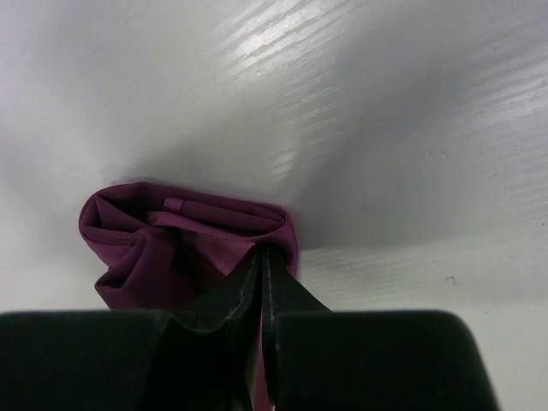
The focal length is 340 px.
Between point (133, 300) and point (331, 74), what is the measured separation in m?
0.110

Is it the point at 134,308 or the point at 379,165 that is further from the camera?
the point at 134,308

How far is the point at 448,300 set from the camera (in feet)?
0.451

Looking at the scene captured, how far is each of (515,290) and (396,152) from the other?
0.072 metres

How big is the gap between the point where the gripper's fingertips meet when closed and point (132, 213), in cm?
6.2

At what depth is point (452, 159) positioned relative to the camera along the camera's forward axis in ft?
0.338

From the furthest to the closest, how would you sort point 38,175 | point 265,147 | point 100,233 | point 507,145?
point 38,175
point 100,233
point 265,147
point 507,145

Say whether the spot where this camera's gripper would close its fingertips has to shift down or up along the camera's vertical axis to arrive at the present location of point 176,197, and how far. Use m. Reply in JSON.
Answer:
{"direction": "up", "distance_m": 0.024}

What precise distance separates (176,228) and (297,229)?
52mm

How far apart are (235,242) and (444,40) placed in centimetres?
9.9

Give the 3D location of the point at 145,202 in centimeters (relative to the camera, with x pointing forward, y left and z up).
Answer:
(15.1, 5.8, 0.2)

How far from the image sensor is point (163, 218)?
14.2 cm

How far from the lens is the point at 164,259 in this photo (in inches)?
5.59

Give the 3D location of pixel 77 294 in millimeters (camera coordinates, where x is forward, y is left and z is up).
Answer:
(249, 147, -64)

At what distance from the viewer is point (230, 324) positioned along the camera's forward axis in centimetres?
6.6

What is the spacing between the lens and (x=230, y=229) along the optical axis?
141mm

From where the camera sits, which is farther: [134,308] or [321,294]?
[321,294]

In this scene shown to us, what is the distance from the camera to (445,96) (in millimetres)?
93

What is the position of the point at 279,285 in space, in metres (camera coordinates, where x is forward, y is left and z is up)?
(0.097, -0.001, -0.022)

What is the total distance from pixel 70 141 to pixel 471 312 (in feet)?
0.619

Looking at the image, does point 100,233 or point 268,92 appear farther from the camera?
point 100,233

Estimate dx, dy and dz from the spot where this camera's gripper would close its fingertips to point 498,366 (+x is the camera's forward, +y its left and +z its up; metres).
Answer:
(0.002, -0.106, -0.052)

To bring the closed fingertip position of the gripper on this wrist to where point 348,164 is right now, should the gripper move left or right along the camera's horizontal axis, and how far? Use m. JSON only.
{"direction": "right", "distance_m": 0.030}

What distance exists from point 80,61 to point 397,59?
111 millimetres

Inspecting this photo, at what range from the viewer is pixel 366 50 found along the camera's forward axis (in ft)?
0.303

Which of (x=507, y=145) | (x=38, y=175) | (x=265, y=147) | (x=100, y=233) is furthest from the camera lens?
(x=38, y=175)

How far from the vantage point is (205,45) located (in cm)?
10.6
